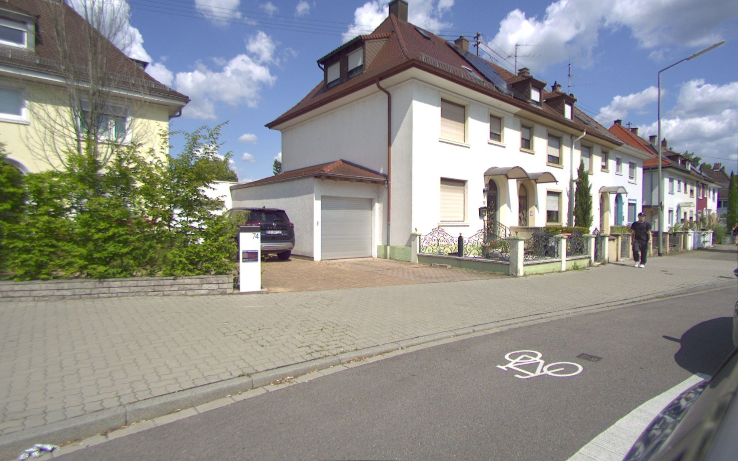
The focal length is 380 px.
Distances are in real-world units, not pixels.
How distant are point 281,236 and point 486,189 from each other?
8.51 metres

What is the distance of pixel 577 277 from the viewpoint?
9.96m

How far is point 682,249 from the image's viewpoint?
2008 centimetres

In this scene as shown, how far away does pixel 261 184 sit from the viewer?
15.5m

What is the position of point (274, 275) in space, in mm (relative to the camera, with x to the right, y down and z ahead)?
(-2194, 1161, 9354)

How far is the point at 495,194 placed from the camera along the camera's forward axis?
649 inches

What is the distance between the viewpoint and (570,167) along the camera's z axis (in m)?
20.5

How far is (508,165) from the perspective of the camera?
1659 cm

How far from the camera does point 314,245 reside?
12.5 m

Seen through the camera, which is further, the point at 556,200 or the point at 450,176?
the point at 556,200

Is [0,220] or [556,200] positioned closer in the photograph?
[0,220]

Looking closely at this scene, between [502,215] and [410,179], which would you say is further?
[502,215]

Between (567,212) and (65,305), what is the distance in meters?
21.4

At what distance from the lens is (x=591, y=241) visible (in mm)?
12581

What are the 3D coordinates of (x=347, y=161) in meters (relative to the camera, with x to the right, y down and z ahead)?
(-0.68, -2.53, 15.67)

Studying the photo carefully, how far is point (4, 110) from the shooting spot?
1350 cm

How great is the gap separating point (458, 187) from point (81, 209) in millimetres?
11853

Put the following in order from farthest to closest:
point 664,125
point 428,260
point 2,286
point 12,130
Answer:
point 664,125 → point 12,130 → point 428,260 → point 2,286

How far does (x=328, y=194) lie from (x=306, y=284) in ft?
17.1

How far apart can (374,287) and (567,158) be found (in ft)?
55.8

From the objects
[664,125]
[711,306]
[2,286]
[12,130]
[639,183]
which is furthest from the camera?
[639,183]

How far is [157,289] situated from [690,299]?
1042 cm

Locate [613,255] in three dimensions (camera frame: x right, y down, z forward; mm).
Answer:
(9011, 1033, 13775)
